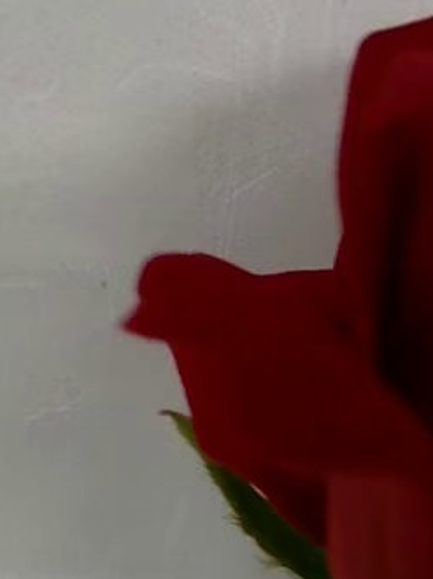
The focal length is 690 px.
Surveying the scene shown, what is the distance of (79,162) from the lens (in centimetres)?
7.9

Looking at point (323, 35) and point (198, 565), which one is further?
point (198, 565)

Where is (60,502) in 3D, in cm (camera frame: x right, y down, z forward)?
(-2.2, 2.9, 9.2)

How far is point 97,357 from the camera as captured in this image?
86mm

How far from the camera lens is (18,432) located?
3.53 inches

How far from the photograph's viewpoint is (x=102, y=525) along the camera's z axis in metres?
0.093

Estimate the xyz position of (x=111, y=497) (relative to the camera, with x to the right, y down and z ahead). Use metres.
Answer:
(-0.014, 0.028, 0.092)

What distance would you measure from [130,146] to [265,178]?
0.051 feet

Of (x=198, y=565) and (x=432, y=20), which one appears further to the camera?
(x=198, y=565)

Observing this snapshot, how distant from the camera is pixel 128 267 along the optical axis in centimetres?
8.2

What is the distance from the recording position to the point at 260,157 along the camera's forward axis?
0.255 feet

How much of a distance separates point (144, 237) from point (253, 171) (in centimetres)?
1.5

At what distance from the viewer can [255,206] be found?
8.0 centimetres

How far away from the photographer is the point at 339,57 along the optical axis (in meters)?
0.074

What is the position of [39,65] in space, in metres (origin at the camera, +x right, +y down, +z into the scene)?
(-0.020, -0.025, 0.076)

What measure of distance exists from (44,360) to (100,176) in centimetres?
2.5

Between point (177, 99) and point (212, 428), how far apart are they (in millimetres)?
40

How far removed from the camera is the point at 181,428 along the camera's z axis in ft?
0.289
